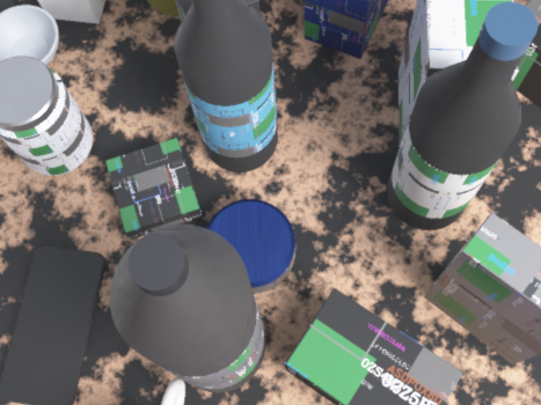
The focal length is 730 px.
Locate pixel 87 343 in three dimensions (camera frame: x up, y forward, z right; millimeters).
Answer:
(-131, 673, -170)

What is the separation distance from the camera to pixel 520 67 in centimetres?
70.7

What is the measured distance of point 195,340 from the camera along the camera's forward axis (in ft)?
1.393

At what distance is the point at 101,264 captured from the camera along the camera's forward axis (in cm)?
69.1

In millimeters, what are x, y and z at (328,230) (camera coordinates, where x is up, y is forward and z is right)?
(-27, 702, 56)

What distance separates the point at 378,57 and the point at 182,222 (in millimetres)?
268

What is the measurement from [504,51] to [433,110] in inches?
3.68

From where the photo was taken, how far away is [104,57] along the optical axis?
77.3 centimetres

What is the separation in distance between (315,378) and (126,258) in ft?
0.743

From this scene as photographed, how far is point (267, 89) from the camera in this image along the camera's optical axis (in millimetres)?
595

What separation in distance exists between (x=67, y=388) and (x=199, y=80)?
1.017ft

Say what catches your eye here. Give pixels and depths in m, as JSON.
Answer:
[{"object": "bottle", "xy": [189, 307], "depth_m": 0.406}, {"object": "box", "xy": [153, 189], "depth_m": 0.693}, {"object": "jar", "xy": [35, 115], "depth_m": 0.619}]

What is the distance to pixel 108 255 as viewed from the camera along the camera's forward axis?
70.2cm

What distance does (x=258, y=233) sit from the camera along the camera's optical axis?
667 mm

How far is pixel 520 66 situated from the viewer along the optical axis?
27.76 inches
